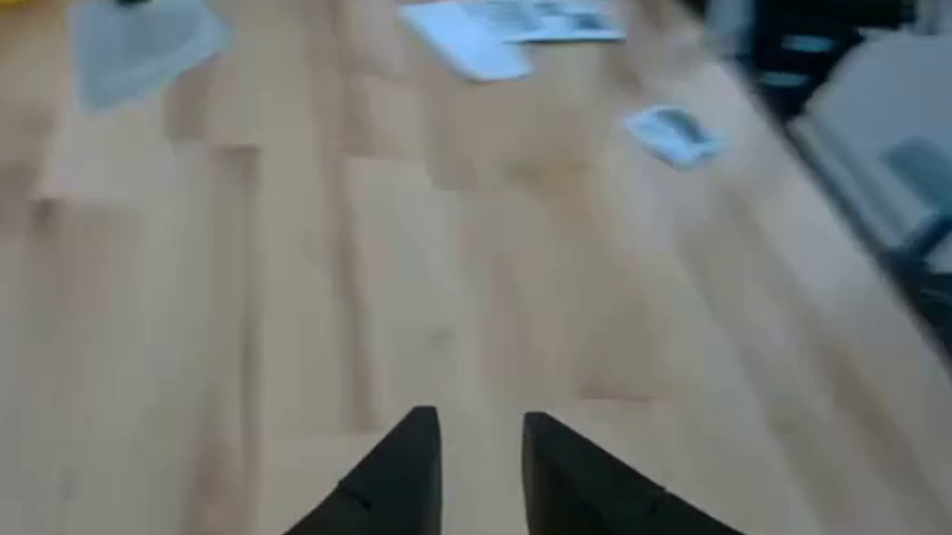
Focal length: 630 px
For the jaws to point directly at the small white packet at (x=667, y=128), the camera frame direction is up.
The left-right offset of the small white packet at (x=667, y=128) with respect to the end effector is 14.4 cm right.
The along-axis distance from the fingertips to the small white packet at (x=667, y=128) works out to 33.4 cm.
